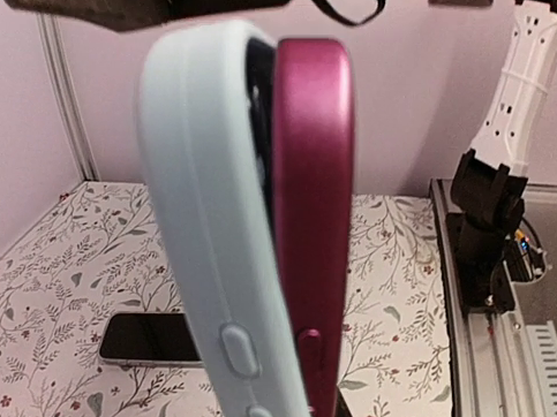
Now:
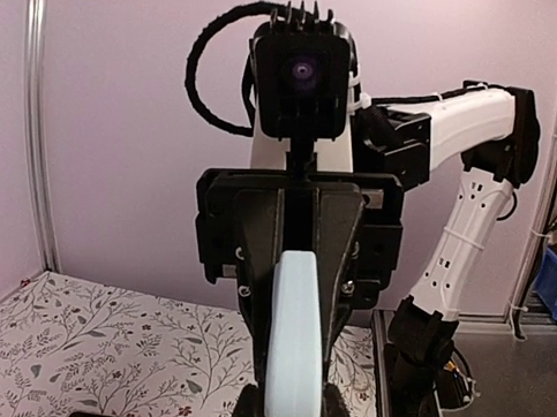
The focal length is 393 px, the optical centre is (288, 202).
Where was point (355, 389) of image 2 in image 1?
[418, 263]
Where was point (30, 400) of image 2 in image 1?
[71, 310]
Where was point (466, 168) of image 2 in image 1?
[517, 2]
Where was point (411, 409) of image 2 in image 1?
[481, 281]
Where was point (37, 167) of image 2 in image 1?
[60, 78]
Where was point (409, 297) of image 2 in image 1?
[471, 151]
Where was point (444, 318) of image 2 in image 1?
[511, 172]
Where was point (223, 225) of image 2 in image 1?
moved
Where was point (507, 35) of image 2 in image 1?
out of view
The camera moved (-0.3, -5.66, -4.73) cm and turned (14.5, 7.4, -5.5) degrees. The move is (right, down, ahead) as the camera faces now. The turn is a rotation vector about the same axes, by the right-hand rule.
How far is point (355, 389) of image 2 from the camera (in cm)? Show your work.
Match in image 1: (418, 263)
Lens distortion: too large to triangulate
Estimated depth ≈ 52.7 cm
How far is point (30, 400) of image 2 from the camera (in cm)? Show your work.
Match in image 1: (71, 310)
Lens distortion: too large to triangulate
Estimated depth ≈ 41.8 cm
